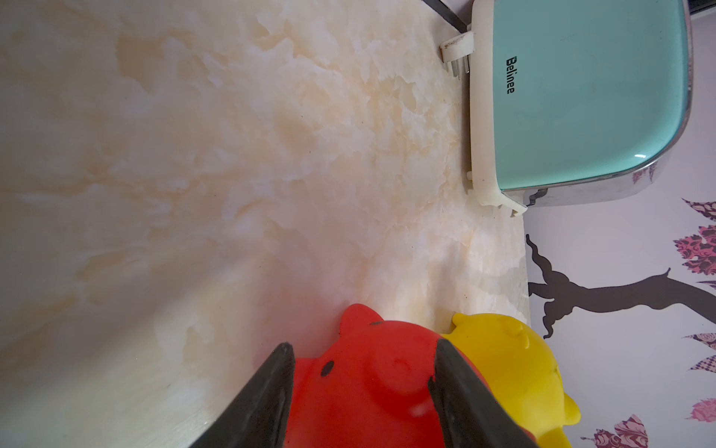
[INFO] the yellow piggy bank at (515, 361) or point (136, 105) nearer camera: point (136, 105)
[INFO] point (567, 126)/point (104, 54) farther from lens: point (567, 126)
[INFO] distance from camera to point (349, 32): 0.189 meters
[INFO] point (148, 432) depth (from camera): 0.100 meters
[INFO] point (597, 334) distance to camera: 0.591 meters
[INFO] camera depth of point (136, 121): 0.100 meters
